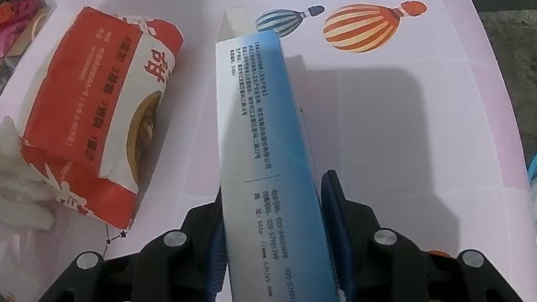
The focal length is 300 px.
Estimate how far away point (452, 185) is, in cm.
15.2
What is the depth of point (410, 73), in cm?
20.3
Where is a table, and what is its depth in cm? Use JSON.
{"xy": [403, 90], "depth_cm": 19.7}
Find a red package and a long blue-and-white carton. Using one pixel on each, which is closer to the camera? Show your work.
Red package: at (95, 105), depth ≈ 17.5 cm
Long blue-and-white carton: at (271, 129), depth ≈ 11.3 cm
Depths: 11.3 < 17.5
Closer: long blue-and-white carton
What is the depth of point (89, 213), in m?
0.17
